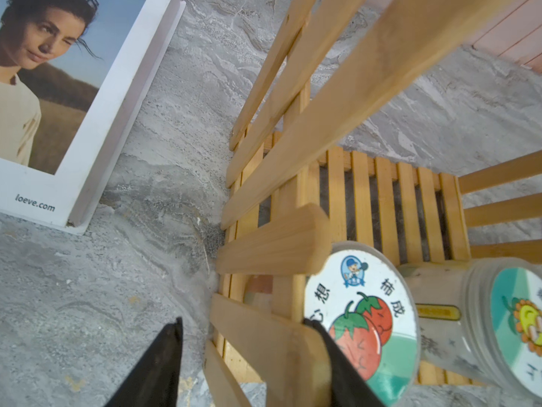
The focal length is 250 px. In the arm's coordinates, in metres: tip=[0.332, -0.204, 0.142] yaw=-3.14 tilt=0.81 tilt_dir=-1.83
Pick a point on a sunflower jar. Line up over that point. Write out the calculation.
Sunflower jar: at (498, 336)
Where the gripper would land: (200, 298)
Error right in the picture ~ 0.171 m
Error up in the picture ~ -0.015 m
Picture right, in the arm's axes = (cos(yaw), sin(yaw)) = (cos(-3.14), sin(-3.14)) = (-1.000, -0.002)
Picture up, in the arm's axes = (-sin(yaw), cos(yaw)) = (0.002, -1.000)
Move = error right * picture right + error up * picture up = 0.171 * (-1.000, -0.002) + (-0.015) * (0.002, -1.000) = (-0.171, 0.015) m
Target = tip + move = (0.332, -0.204) + (-0.171, 0.015) = (0.161, -0.189) m
Length of the move = sqrt((-0.171)**2 + 0.015**2) = 0.172 m
Lined up to begin with (within 0.02 m)? 0.172 >= 0.02, so no
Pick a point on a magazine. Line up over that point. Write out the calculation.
Magazine: at (28, 43)
Where the gripper would land: (200, 298)
Error right in the picture ~ -0.147 m
Error up in the picture ~ 0.179 m
Picture right, in the arm's axes = (cos(yaw), sin(yaw)) = (cos(-3.14), sin(-3.14)) = (-1.000, -0.002)
Picture up, in the arm's axes = (-sin(yaw), cos(yaw)) = (0.002, -1.000)
Move = error right * picture right + error up * picture up = -0.147 * (-1.000, -0.002) + 0.179 * (0.002, -1.000) = (0.147, -0.179) m
Target = tip + move = (0.332, -0.204) + (0.147, -0.179) = (0.479, -0.383) m
Length of the move = sqrt(0.147**2 + (-0.179)**2) = 0.232 m
Lined up to begin with (within 0.02 m)? 0.232 >= 0.02, so no
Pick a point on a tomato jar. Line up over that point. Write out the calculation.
Tomato jar: at (358, 298)
Where the gripper would land: (200, 298)
Error right in the picture ~ 0.073 m
Error up in the picture ~ 0.007 m
Picture right, in the arm's axes = (cos(yaw), sin(yaw)) = (cos(-3.14), sin(-3.14)) = (-1.000, -0.002)
Picture up, in the arm's axes = (-sin(yaw), cos(yaw)) = (0.002, -1.000)
Move = error right * picture right + error up * picture up = 0.073 * (-1.000, -0.002) + 0.007 * (0.002, -1.000) = (-0.073, -0.007) m
Target = tip + move = (0.332, -0.204) + (-0.073, -0.007) = (0.259, -0.211) m
Length of the move = sqrt((-0.073)**2 + (-0.007)**2) = 0.073 m
Lined up to begin with (within 0.02 m)? 0.073 >= 0.02, so no
